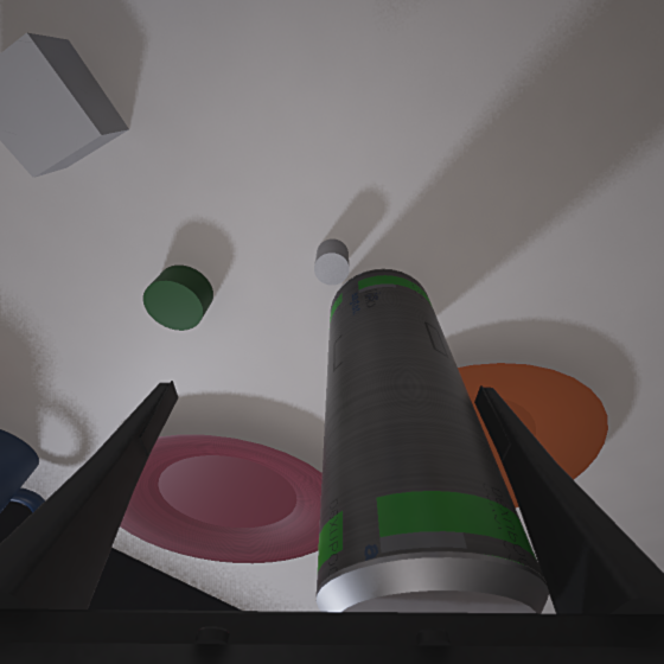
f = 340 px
* **less depth (the surface at column 425, row 108 vs the plate at column 225, row 500):** The surface at column 425, row 108.
* **Distance (the cap at column 331, row 262, the surface at column 546, row 191):** 9.8 cm.
* **straight-line distance the surface at column 174, row 377 to the block at column 52, row 106:** 14.8 cm.
* **the surface at column 174, row 377 observed depth:** 21.9 cm.
* **the can at column 410, row 470 observed depth:** 8.0 cm.
* **farther of the surface at column 151, row 464 and the block at column 52, row 106:** The surface at column 151, row 464.
* **excess range of the surface at column 148, row 568 relative to the cap at column 331, row 262:** 44.9 cm.
